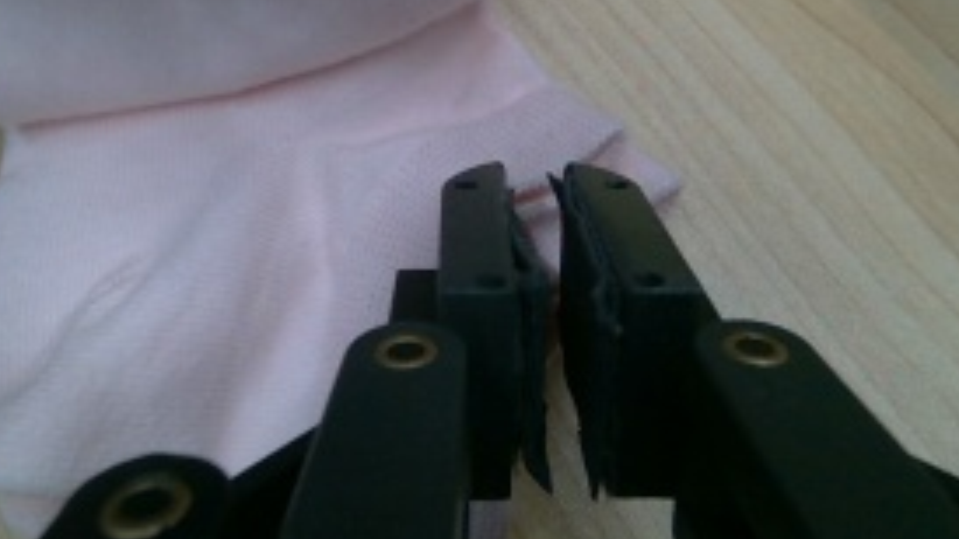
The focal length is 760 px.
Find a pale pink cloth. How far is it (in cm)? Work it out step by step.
Pixel: (243, 99)
Edge pixels: (5, 153), (624, 145)
Size in the image = √((624 - 5)² + (153 - 145)²) = 619 px
Physical size ≈ 8.7 cm
Depth = focal length × physical size / size in the image = 760 × 8.7 / 619 = 10.7 cm
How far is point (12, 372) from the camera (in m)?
0.088
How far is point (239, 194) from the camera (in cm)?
10.0
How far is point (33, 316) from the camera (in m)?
0.091
